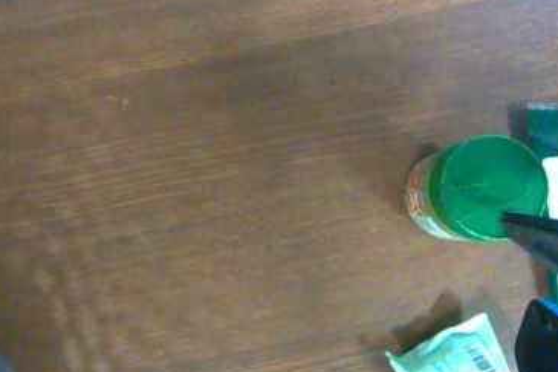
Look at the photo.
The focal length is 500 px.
The lateral shift required before the jaws line up with the pale green printed packet near (454,371) is 149 mm right.
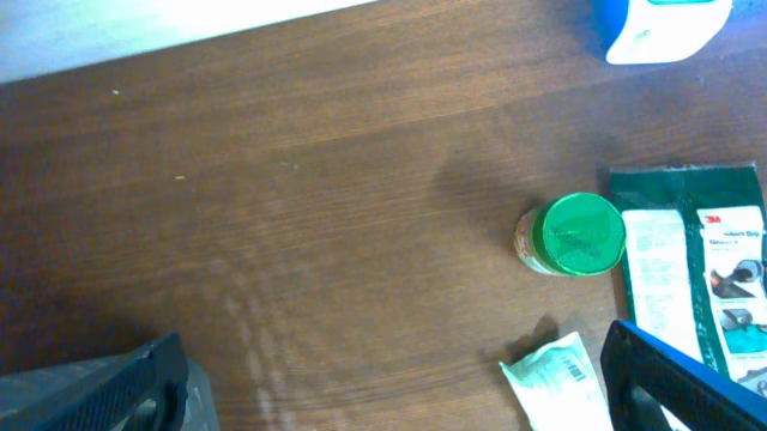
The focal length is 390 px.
The lateral shift required before the jaws line up with the barcode near (571,365) is 166 mm right.
